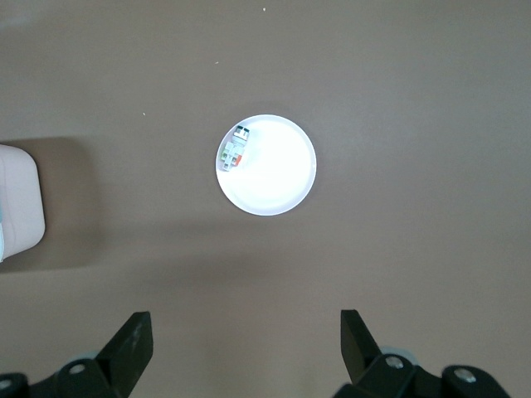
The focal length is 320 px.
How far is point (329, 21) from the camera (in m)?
0.58
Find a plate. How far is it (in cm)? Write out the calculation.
Location: (271, 178)
Endpoints: (266, 114), (266, 215)
Apparent size = 215 − 114 = 101 px
Real size ≈ 18.4 cm
Distance = focal length × real size ÷ apparent size = 320 × 18.4 ÷ 101 = 58.3 cm
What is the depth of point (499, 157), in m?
0.59
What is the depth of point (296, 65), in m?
0.59
